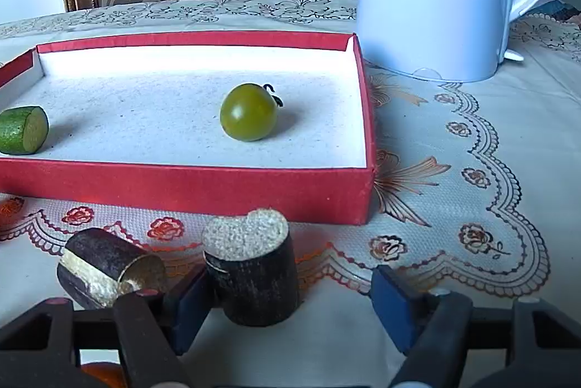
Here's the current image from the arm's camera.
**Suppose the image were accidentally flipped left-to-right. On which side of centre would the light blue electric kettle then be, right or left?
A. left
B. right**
A. left

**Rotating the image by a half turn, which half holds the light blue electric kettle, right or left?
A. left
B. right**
A. left

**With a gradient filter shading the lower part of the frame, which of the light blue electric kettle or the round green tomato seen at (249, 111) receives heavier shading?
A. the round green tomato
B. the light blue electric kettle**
A. the round green tomato

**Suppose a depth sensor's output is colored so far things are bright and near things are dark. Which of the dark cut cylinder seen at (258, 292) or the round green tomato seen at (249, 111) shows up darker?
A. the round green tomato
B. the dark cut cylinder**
B. the dark cut cylinder

